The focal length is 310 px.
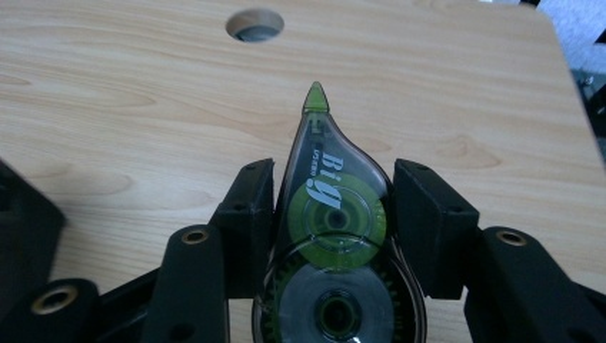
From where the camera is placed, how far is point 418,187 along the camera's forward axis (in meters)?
0.086

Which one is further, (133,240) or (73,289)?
(133,240)

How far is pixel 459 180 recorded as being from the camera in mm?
183

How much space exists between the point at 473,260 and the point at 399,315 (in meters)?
0.023

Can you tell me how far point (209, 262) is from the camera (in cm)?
6.1

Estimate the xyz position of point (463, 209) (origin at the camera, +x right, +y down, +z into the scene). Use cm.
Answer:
(3.8, 0.9, 7.3)

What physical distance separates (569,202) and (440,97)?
99 millimetres

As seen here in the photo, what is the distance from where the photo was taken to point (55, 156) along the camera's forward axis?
7.54 inches

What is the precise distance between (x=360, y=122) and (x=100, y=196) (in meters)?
0.165

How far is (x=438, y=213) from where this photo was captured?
0.074 m

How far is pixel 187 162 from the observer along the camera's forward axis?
190 millimetres

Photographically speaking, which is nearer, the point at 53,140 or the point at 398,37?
the point at 53,140

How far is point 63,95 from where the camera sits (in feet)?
0.721

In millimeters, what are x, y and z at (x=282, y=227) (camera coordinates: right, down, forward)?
(-5, 15, 82)

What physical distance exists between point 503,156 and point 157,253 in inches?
8.27

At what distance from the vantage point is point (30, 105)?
21.5 centimetres

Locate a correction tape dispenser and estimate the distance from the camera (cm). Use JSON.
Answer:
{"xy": [332, 215], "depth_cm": 8.2}

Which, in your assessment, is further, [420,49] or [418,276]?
[420,49]
